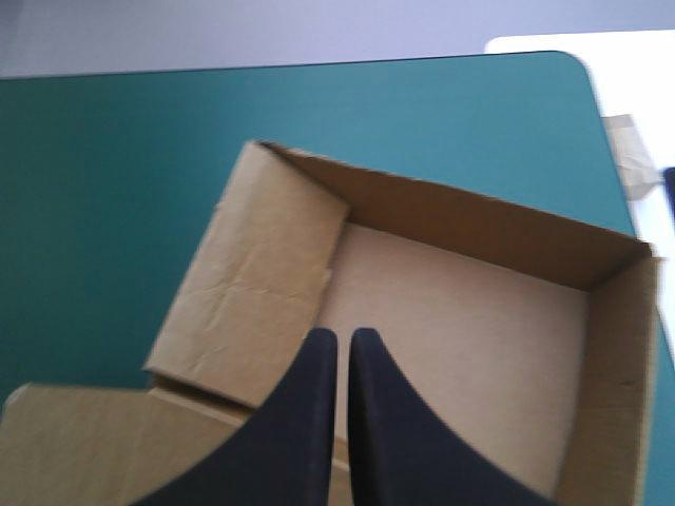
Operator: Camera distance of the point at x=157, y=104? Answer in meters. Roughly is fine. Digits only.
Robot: 0.54
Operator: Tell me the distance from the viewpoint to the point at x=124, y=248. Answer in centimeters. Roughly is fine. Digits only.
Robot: 48
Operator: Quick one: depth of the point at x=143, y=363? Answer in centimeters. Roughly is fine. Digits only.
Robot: 44
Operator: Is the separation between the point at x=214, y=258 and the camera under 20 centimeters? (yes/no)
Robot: No
